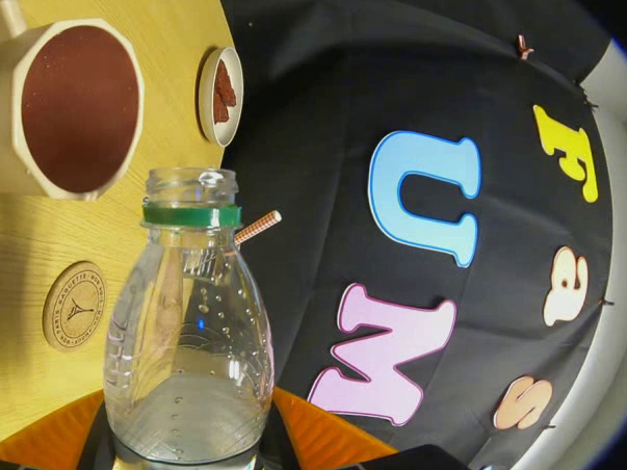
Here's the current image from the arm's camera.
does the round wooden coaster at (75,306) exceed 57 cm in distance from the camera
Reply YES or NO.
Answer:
NO
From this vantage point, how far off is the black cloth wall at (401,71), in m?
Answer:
The camera is 0.843 m from the black cloth wall at (401,71).
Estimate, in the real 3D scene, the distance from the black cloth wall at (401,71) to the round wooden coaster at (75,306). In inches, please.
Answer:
roughly 38.4 in
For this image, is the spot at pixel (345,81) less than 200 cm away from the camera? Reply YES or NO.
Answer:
YES
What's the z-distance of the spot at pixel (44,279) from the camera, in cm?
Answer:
Its depth is about 19.0 cm.
